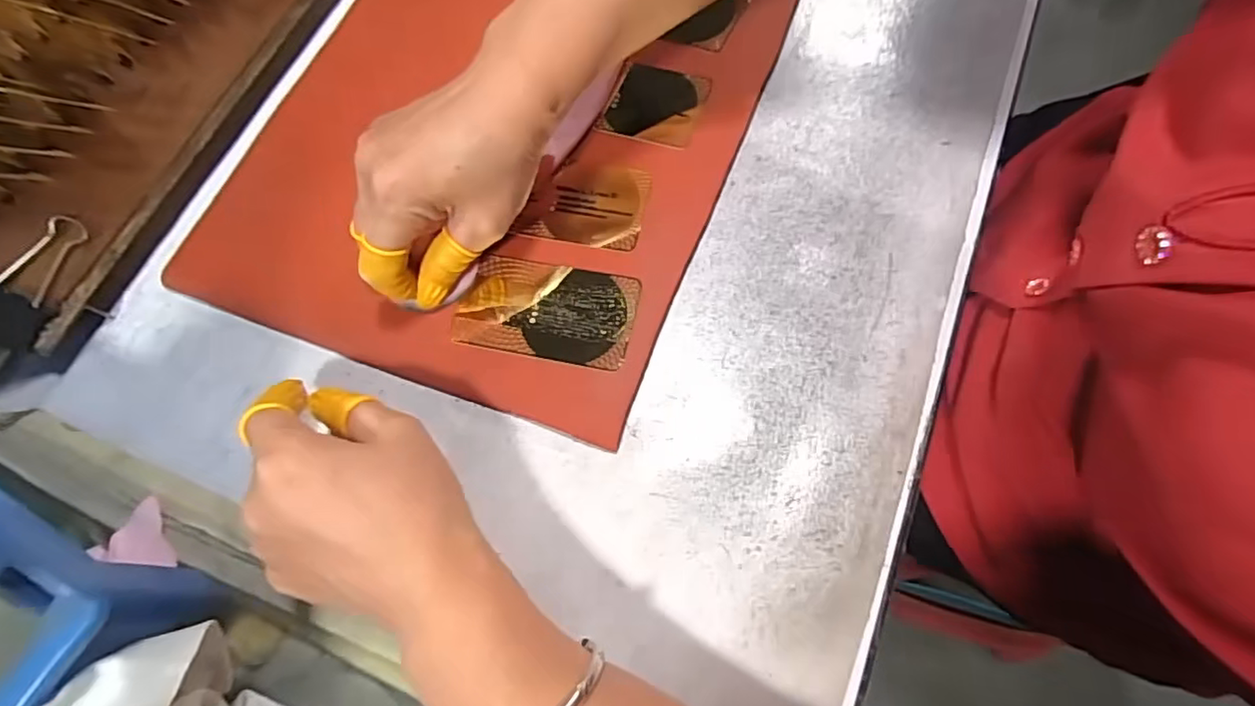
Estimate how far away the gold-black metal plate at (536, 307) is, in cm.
29.8
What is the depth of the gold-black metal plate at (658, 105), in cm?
33.8
